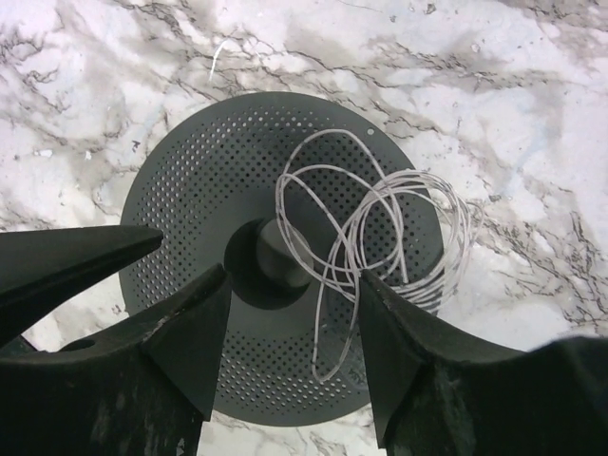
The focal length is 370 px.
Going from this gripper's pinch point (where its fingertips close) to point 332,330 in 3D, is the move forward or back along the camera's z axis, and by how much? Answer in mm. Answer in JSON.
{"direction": "forward", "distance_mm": 66}

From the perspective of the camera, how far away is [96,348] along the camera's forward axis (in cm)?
7.6

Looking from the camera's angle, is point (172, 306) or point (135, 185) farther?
point (135, 185)

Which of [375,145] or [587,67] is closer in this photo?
[375,145]

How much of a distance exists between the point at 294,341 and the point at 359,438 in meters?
0.125

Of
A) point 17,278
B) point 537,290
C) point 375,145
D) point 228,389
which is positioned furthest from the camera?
point 537,290

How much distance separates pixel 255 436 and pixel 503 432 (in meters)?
0.302

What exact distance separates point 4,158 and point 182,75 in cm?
18.5

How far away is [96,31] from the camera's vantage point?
0.302 m

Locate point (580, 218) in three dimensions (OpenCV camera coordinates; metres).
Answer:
(0.184, -0.008, 0.246)

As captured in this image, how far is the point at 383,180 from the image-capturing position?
0.203m

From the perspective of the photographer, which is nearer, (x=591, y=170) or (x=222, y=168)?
(x=222, y=168)

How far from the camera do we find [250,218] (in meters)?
0.220

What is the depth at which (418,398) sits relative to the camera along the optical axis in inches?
2.65

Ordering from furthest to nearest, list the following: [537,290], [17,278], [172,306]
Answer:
[537,290], [172,306], [17,278]

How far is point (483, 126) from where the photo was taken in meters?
0.254

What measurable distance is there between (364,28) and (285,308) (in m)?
0.202

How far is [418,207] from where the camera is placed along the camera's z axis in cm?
20.2

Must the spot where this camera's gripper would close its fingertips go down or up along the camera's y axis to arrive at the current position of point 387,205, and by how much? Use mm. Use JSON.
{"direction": "up", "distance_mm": 33}

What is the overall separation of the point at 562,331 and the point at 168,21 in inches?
14.60

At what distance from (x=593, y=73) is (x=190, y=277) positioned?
0.289 meters

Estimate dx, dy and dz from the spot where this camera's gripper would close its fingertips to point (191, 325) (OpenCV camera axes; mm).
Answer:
(-25, 6, -49)

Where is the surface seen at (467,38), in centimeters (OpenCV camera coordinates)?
(11.0, -13.1, 25.1)

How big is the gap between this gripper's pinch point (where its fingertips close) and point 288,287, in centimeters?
13.1

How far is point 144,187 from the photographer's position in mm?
231

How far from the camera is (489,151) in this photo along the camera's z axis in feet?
0.833

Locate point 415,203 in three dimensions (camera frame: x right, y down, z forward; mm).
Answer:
(59, -15, 202)
